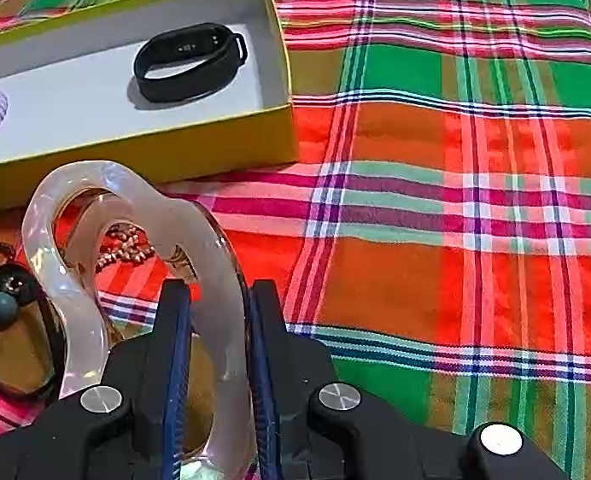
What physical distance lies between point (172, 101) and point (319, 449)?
9.35 inches

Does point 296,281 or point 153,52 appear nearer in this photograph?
point 296,281

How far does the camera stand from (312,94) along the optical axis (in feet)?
0.891

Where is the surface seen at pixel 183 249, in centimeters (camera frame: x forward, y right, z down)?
(11.7, -2.5, 0.2)

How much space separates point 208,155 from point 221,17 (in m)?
0.145

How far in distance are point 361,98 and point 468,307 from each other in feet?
0.419

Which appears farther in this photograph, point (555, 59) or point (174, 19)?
point (174, 19)

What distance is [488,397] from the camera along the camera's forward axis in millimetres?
163

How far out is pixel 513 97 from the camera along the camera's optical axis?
0.253 m

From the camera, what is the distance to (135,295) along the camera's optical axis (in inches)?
8.09

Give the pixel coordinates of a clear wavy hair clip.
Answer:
(131, 275)

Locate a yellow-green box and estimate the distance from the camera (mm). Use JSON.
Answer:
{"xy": [89, 93], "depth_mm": 298}

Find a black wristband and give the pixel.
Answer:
(190, 61)

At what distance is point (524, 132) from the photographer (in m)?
0.235

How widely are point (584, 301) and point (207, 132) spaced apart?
0.170 meters

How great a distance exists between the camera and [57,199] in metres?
0.132

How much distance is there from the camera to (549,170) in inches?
8.61

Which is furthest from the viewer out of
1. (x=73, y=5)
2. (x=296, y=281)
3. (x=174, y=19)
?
(x=73, y=5)

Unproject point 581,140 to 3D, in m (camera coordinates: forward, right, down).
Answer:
(0.227, 0.141, -0.043)

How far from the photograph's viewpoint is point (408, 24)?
0.992 feet
